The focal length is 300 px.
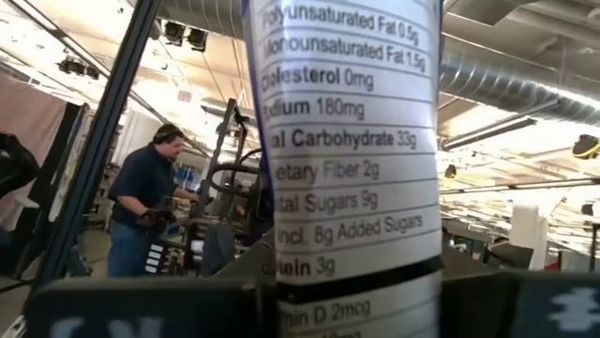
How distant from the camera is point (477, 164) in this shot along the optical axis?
200.15 inches

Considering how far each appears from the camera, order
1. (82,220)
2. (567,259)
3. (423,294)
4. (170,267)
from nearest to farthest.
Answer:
(423,294), (82,220), (170,267), (567,259)

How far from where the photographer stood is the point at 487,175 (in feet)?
16.486

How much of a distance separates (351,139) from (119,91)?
2.216ft

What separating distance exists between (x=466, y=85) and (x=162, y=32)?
331.7 centimetres

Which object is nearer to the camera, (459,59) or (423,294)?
(423,294)

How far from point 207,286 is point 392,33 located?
56mm

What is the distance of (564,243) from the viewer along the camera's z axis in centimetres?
435.9

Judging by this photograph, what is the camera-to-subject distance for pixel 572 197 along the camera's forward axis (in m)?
4.465

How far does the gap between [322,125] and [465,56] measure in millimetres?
2761

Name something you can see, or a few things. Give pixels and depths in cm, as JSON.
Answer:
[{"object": "nutrition panel", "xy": [347, 149], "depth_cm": 5.8}, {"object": "person", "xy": [140, 212], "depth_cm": 203.4}]

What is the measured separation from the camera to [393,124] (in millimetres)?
60

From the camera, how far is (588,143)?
3513 mm

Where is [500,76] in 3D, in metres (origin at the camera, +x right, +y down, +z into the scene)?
(1.602, -0.716, 2.394)

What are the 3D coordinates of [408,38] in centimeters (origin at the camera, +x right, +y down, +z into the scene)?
(2.3, -2.6, 6.2)

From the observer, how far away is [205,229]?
324 mm

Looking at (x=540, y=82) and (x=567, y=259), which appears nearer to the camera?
(x=540, y=82)

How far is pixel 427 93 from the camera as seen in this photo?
6.5cm
